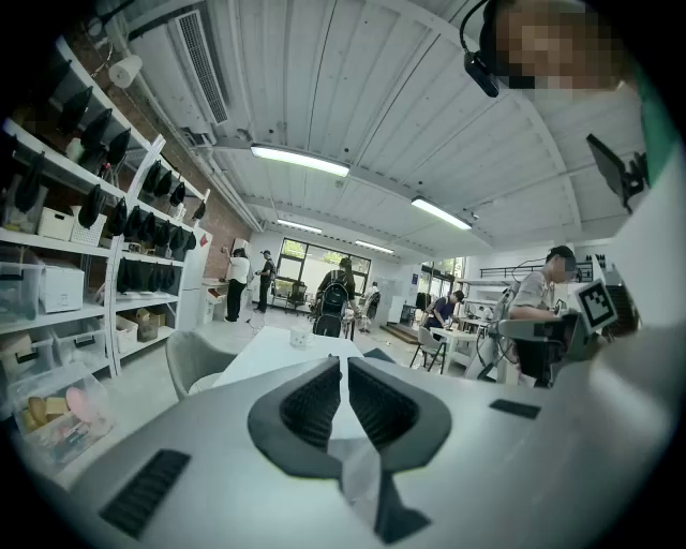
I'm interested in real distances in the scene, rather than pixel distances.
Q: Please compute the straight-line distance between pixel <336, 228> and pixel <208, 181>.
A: Roughly 359 cm.
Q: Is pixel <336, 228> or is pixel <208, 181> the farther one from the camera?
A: Pixel <336, 228>.
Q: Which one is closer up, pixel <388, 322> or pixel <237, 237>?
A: Pixel <237, 237>.
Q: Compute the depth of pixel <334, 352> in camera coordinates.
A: Roughly 87 cm.
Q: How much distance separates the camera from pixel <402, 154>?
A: Roughly 177 cm.
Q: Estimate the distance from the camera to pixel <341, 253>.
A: Roughly 538 cm.
